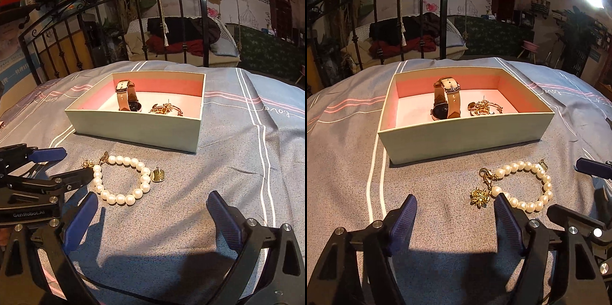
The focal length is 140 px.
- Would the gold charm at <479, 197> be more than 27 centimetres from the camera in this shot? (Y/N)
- N.
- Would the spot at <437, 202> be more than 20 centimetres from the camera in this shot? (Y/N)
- N.
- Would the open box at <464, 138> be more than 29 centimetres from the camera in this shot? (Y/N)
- N.
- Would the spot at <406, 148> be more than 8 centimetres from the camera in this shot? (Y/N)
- Y.
